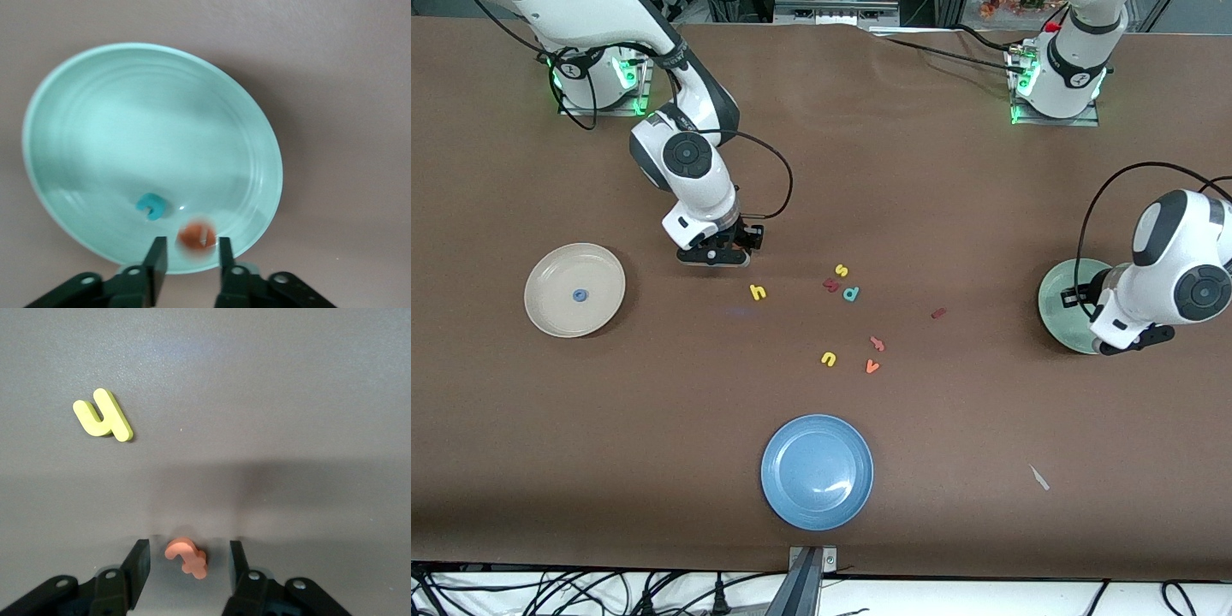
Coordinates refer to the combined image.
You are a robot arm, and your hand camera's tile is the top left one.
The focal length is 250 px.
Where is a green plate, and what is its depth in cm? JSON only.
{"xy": [141, 121], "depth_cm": 19.5}
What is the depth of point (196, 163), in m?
0.207
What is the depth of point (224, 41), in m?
0.169
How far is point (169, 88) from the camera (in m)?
0.181
